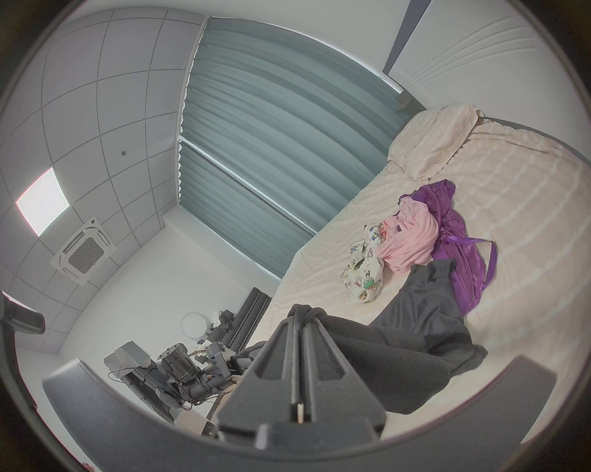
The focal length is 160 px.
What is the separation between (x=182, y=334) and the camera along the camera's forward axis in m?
2.142

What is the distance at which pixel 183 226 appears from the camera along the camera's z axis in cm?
283.8

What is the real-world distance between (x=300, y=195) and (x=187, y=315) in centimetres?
279.7

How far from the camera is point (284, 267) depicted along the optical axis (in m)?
3.001

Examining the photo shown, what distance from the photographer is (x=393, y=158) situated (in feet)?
3.006

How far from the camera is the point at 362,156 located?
54.19 inches

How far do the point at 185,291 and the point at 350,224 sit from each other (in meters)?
3.065

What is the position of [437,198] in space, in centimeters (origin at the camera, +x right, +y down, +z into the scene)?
(43.3, -11.5, 37.7)

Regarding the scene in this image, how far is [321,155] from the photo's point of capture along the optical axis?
151.5cm

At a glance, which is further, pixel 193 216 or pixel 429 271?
pixel 193 216

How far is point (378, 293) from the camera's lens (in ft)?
1.488

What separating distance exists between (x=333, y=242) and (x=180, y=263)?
306.6 cm

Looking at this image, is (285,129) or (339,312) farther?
(285,129)

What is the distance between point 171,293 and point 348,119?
3.691 meters

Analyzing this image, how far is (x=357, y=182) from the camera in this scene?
1.554 meters

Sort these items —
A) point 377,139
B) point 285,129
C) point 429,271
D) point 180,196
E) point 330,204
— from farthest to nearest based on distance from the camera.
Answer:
point 180,196 → point 330,204 → point 285,129 → point 377,139 → point 429,271

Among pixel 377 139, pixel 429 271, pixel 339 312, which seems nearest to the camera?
pixel 429 271

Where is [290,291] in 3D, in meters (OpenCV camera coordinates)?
(-0.036, 0.453, 1.261)

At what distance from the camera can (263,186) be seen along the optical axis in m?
2.010

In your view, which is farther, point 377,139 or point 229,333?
point 229,333

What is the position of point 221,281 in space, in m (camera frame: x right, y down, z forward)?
(-1.463, 0.914, 2.959)

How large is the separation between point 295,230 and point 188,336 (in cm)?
262.2

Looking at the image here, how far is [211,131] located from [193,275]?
2.542 metres
